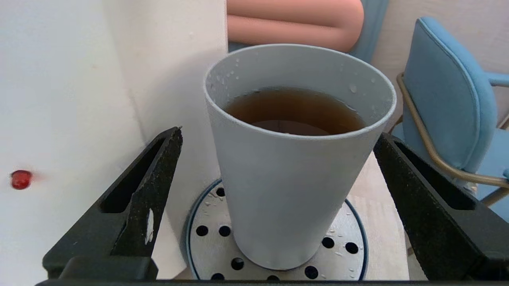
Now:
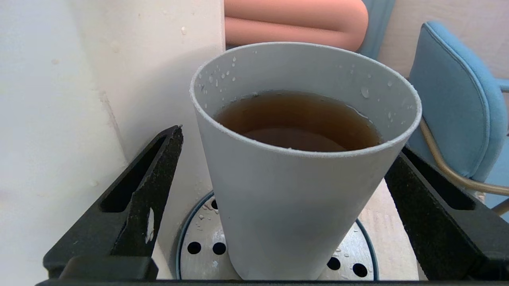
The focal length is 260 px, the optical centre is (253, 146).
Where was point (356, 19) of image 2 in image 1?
[353, 16]
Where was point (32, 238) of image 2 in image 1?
[67, 216]
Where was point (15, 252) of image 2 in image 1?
[53, 228]
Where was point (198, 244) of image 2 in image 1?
[205, 227]
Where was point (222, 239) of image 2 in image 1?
[228, 223]
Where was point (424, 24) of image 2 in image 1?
[418, 20]
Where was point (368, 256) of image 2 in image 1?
[359, 235]
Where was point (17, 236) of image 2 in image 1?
[56, 214]
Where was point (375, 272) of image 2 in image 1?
[366, 249]
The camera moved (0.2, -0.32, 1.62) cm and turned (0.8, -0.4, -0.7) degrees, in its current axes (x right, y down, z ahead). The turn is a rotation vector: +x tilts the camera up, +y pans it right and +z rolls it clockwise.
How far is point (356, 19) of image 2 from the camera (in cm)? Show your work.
Match in image 1: (353, 16)
Lens distortion: small
Corrected for the turn = (353, 16) rotated by (-0.8, 0.4, 0.7) degrees = (356, 21)
Disparity in y = 21 - 19 = 2 px, too small to triangulate
Estimated depth: about 90.1 cm
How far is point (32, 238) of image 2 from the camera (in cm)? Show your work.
Match in image 1: (67, 216)
Lens distortion: small
Corrected for the turn = (67, 216) rotated by (-0.8, 0.4, 0.7) degrees = (68, 217)
Disparity in x = 68 - 32 = 36 px
Pixels from centre = 68 - 253 = -185 px
Depth = (focal length * move right - pixels from centre * move ahead) / disparity = (260 * 0.2 - (-185) * 1.62) / 36 = (52 - (-299.7)) / 36 = 351.7 / 36 = 9.8 cm
